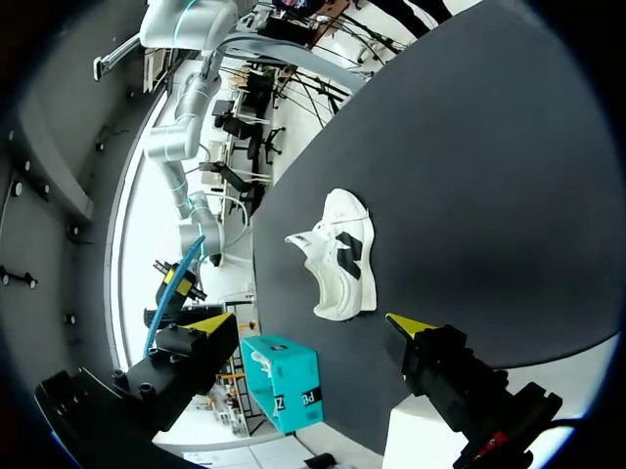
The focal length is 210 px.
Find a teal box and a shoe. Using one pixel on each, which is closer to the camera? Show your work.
Teal box: at (281, 366), depth ≈ 50.8 cm
Shoe: at (335, 248), depth ≈ 40.1 cm
Compare the depths: 40.1 < 50.8
Answer: shoe
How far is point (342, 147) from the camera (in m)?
0.518
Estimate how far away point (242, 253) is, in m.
3.311
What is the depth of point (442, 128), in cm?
27.4
